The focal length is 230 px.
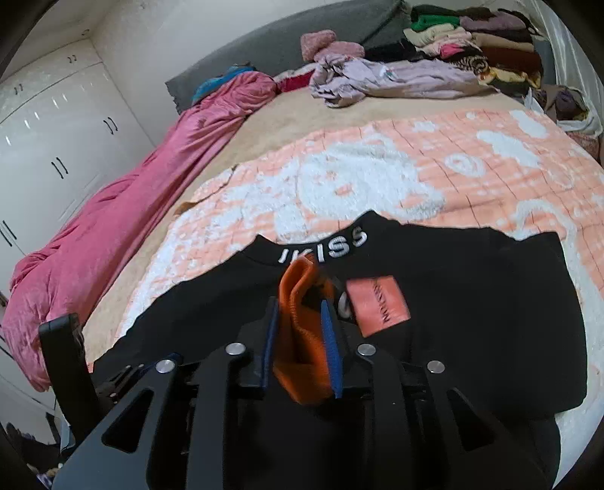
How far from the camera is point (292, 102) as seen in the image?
93.6 centimetres

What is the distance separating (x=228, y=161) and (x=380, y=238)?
0.59 m

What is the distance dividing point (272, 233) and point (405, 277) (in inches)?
7.42

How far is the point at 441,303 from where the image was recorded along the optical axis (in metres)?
0.15

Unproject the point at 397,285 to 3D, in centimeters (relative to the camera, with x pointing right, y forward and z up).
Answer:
(7.9, 17.5, -3.0)

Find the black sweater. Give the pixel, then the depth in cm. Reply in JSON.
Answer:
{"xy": [434, 320], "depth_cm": 14.5}

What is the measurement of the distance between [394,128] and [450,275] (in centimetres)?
36.0

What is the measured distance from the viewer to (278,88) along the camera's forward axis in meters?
1.30

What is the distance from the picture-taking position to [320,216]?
29.7cm

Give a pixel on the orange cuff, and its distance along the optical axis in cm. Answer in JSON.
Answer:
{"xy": [302, 339], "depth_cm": 11.2}

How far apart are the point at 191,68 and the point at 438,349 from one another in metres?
2.38

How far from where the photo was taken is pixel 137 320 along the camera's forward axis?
270 millimetres

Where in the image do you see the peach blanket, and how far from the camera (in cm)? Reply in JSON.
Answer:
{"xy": [378, 170], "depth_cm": 31.5}

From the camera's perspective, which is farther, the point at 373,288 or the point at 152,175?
the point at 152,175

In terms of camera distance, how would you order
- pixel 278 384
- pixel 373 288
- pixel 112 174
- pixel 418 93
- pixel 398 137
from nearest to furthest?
pixel 278 384 < pixel 373 288 < pixel 398 137 < pixel 418 93 < pixel 112 174

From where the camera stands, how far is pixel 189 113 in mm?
1185

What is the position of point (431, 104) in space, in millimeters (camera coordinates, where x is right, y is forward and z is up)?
(344, 448, 378)

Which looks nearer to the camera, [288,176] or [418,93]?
[288,176]

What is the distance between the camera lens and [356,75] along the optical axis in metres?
0.62

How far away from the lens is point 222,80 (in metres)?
1.36
